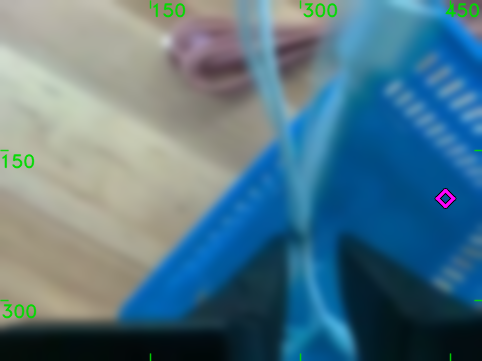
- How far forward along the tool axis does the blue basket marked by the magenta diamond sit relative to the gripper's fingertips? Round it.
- Around 6 cm to go.
